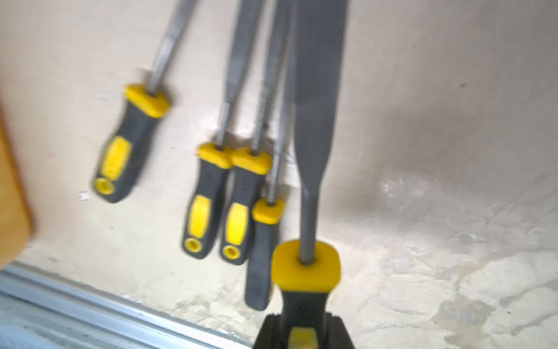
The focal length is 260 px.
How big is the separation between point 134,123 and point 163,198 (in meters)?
0.045

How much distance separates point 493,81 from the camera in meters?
0.084

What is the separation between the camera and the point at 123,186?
0.442 feet

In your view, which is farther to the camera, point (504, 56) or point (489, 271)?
point (489, 271)

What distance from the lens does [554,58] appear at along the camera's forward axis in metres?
0.077

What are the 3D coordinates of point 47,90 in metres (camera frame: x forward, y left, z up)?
(0.141, 0.113, 0.038)

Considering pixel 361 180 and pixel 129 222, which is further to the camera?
pixel 129 222

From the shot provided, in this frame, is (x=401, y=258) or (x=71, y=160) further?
(x=71, y=160)

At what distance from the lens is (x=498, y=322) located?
0.400 feet

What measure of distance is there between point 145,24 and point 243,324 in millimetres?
170

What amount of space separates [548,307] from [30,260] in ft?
1.097

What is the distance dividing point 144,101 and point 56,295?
0.207 m

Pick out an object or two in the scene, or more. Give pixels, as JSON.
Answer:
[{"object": "file", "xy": [319, 55]}]

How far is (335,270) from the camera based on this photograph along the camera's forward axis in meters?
0.074

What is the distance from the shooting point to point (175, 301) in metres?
0.188

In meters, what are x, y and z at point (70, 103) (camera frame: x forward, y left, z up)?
(0.140, 0.102, 0.032)

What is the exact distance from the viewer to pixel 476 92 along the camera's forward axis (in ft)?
0.285

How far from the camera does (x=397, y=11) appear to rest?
0.085m
